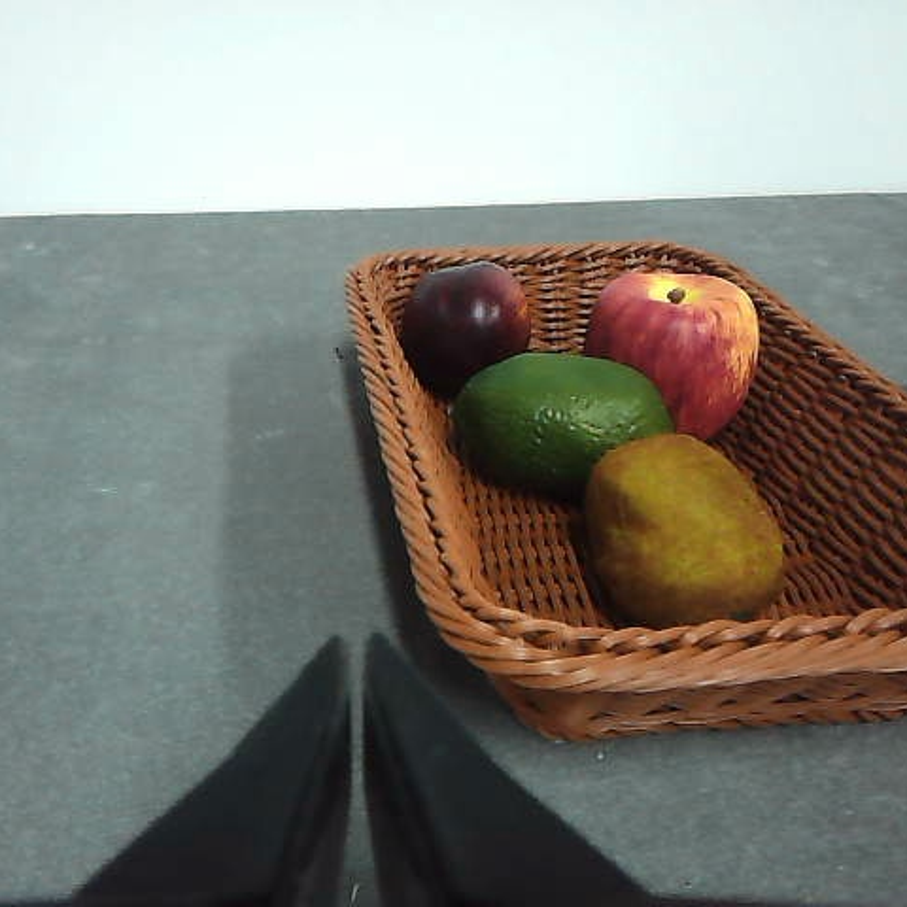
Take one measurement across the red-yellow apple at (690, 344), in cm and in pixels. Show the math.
Physical span ~ 7.0 cm
Opposite edges: (616, 280), (747, 392)
Apparent span = sqrt((747 - 616)**2 + (392 - 280)**2) = 172 px
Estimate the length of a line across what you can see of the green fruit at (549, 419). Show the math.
Physical span ~ 6.8 cm
Opposite edges: (477, 470), (624, 367)
Apparent span = sqrt((624 - 477)**2 + (470 - 367)**2) = 179 px
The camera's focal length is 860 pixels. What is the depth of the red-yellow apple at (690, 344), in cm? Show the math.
Depth = focal length * physical span / apparent span = 860 * 7.0 / 172 = 35.0 cm
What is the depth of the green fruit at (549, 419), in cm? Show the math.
Depth = focal length * physical span / apparent span = 860 * 6.8 / 179 = 32.7 cm
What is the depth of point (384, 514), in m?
0.353
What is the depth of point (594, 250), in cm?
44.4
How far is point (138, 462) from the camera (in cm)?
38.4
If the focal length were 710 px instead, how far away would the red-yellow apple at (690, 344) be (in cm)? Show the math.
Depth = focal length * physical span / apparent span = 710 * 7.0 / 172 = 28.9 cm
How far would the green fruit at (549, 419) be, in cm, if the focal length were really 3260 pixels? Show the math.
Depth = focal length * physical span / apparent span = 3260 * 6.8 / 179 = 123.8 cm
